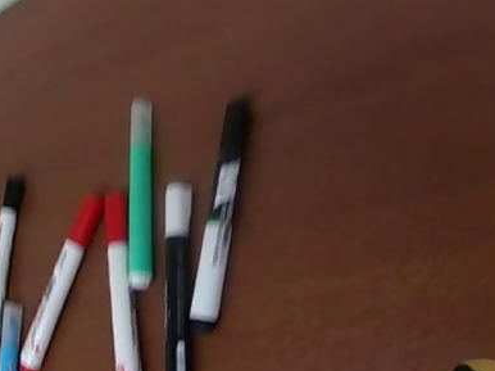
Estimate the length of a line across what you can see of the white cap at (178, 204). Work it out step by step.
Real size ~ 3.4 cm
Edges: (178, 182), (178, 235)
Size in the image = 235 - 182 = 53 px
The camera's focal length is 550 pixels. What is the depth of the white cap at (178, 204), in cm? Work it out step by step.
Distance from the camera = focal length * real size / size in the image = 550 * 3.4 / 53 = 35.3 cm
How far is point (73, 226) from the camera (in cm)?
37.6
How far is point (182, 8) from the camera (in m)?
0.434
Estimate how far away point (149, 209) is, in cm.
35.7
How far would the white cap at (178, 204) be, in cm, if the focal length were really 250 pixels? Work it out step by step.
Distance from the camera = focal length * real size / size in the image = 250 * 3.4 / 53 = 16.0 cm
